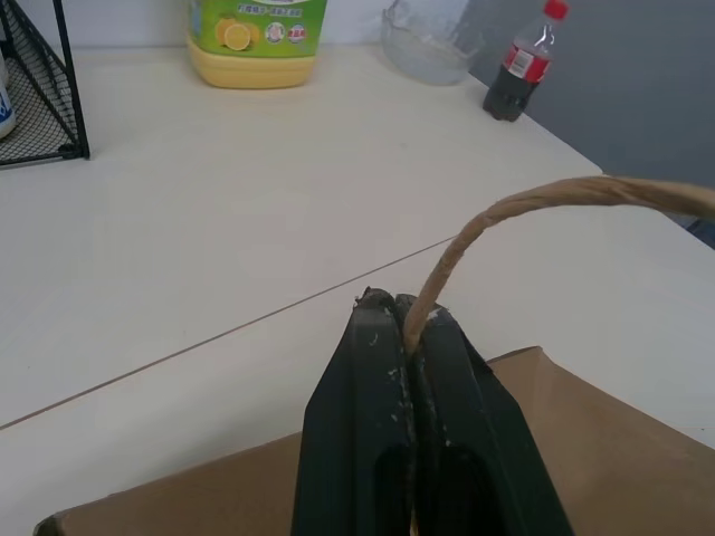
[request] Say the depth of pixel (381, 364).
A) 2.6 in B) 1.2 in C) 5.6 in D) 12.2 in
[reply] A
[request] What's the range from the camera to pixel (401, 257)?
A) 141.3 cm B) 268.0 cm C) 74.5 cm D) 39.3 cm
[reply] D
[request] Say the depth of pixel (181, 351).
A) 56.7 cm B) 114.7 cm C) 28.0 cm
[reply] C
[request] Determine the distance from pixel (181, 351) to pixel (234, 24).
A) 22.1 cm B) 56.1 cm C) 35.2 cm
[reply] C
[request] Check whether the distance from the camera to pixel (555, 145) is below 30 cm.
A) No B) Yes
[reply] A
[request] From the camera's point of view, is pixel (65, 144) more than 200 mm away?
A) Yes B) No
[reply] A
